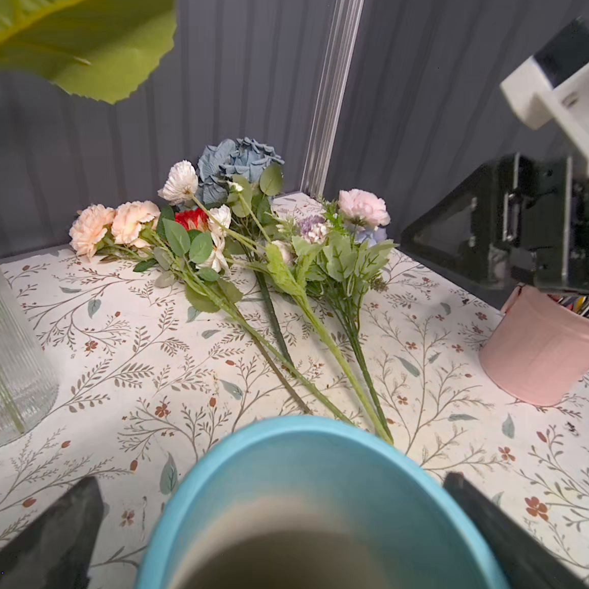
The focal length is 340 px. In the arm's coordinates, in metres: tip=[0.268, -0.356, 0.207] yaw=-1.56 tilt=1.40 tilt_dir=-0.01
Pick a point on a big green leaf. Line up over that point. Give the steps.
Big green leaf: at (94, 40)
Spot straight below the gripper: (266, 495)
Error right in the image ≈ -0.100 m
Error up in the image ≈ 0.175 m
Image right, in the arm's axes = (cos(yaw), sin(yaw)) = (cos(-1.56), sin(-1.56)) = (0.011, -1.000)
Image up, in the arm's axes = (-sin(yaw), cos(yaw)) = (1.000, 0.011)
Move = error right × image right + error up × image up = -0.100 × (0.011, -1.000) + 0.175 × (1.000, 0.011) = (0.174, 0.102) m
Goal = tip + move = (0.268, -0.356) + (0.174, 0.102) = (0.442, -0.254) m
Distance to move = √(0.174² + 0.102²) = 0.202 m
Lined up to begin with (within 0.02 m)? 0.202 ≥ 0.02, so no
